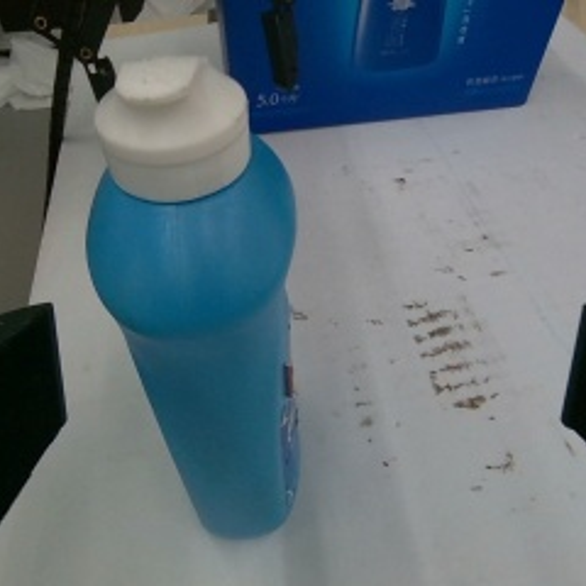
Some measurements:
Prompt: Should the cap near (172,123) be moved right or left so that it lands in the horizontal middle of the photo?
Response: right

Prompt: Is the width of the cap near (172,123) over 0.07 meters?
Response: no

Prompt: which direction does the blue box near (338,62) need to be dragged to reach the cap near (172,123), right or left?
Response: left

Prompt: To place the blue box near (338,62) at the blue bottle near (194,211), which direction across the image would it travel, left or right?
Response: left

Prompt: To bring the cap near (172,123) over to the blue bottle, does the robot need to move it down or up in the image?
Response: down

Prompt: can you tell me if the blue box near (338,62) is down or up from the blue bottle in the picture?
Response: up

